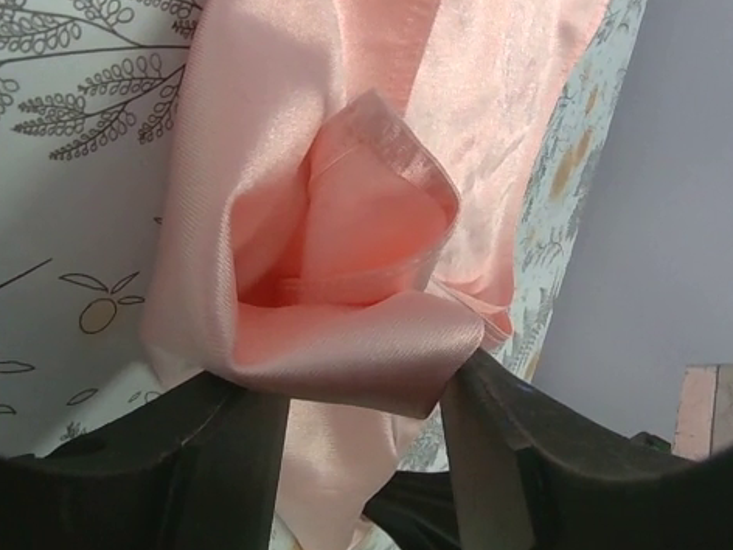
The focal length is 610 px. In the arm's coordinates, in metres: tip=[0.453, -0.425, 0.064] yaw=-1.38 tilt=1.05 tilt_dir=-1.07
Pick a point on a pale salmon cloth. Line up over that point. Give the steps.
Pale salmon cloth: at (396, 31)
Where the gripper would land: (246, 287)
Gap right in the picture ~ 0.051 m
Gap up in the picture ~ 0.057 m
Picture right, in the arm's axes = (cos(yaw), sin(yaw)) = (cos(-1.38), sin(-1.38)) = (0.190, -0.982)
Picture up, in the arm's axes = (-sin(yaw), cos(yaw)) = (0.982, 0.190)
Move = gap right * picture right + gap up * picture up = 0.051 * (0.190, -0.982) + 0.057 * (0.982, 0.190) = (0.066, -0.039) m
Goal = tip + move = (0.453, -0.425) + (0.066, -0.039) = (0.519, -0.464) m
Distance to move = sqrt(0.066**2 + (-0.039)**2) = 0.077 m
Lined up before moving (within 0.02 m)? 0.077 >= 0.02, so no
